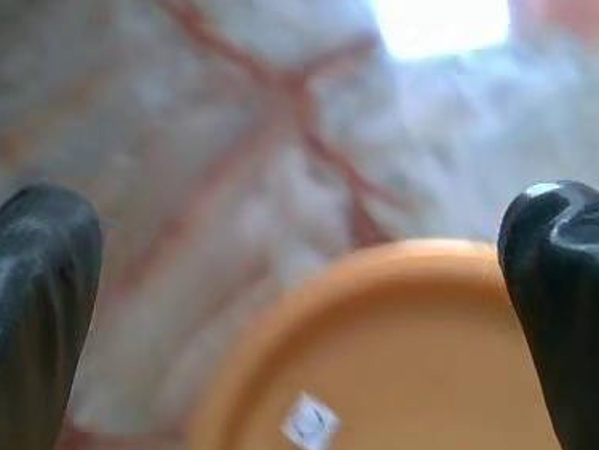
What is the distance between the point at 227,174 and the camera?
0.283 metres

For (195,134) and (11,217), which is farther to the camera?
(195,134)

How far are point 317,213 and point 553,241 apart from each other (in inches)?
7.02

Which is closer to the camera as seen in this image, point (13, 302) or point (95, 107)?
point (13, 302)

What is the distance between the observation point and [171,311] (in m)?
0.261

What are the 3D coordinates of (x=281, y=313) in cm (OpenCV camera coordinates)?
(-0.5, 2.5, 18.2)

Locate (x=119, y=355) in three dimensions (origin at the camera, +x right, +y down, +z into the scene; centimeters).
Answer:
(-7.3, 5.3, 25.9)

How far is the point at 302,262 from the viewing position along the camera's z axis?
0.833ft

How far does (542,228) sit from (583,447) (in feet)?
0.092

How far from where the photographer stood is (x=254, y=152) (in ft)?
0.930

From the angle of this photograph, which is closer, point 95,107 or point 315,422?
point 315,422

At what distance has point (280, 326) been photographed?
18.1cm

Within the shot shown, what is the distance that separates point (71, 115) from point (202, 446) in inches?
8.45

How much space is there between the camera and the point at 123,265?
277 millimetres

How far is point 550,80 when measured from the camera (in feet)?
0.843

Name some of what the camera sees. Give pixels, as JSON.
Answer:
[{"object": "lid", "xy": [428, 444]}]

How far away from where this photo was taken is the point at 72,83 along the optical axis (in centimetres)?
33.7
